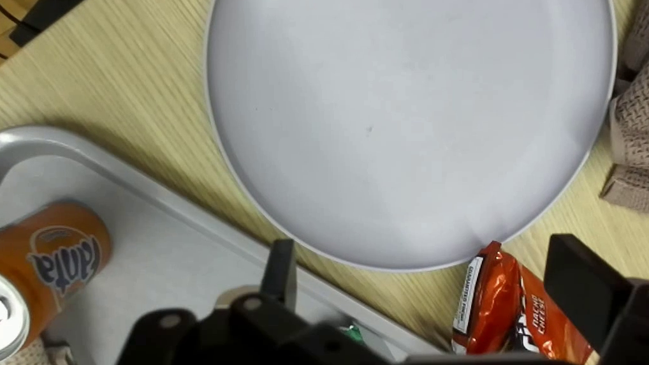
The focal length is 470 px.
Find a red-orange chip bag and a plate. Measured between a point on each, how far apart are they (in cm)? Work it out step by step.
Red-orange chip bag: at (509, 318), depth ≈ 29.5 cm
Plate: at (407, 91), depth ≈ 31.0 cm
Offset in the image plane ≈ 16.0 cm
Depth offset = 31.0 - 29.5 = 1.5 cm
Total distance = √(offset in the image plane² + depth offset²) = √(16.0² + 1.5²) = 16.1 cm
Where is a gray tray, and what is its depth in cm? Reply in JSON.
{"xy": [183, 257], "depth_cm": 32.5}
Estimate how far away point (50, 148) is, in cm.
29.0
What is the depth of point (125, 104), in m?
0.30
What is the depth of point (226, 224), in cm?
30.7
